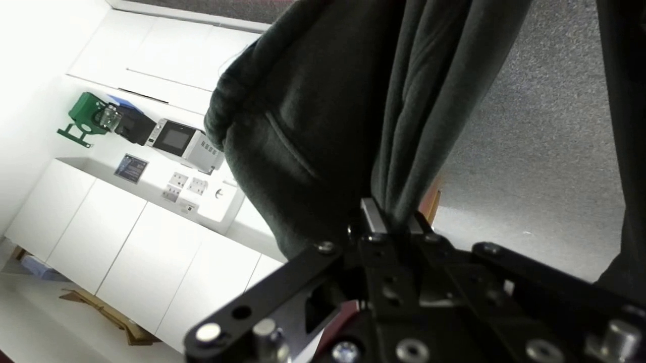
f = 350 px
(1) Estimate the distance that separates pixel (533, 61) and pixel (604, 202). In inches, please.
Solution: Looks like 72.9 in.
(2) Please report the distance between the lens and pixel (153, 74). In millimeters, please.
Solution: Depth: 2649 mm.
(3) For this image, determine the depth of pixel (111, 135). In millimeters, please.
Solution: About 3319 mm from the camera.
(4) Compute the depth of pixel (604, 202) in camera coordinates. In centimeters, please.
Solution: That's 294.0 cm.
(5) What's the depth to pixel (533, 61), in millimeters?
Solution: Estimated at 1882 mm.
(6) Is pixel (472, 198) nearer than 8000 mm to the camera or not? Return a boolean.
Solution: true
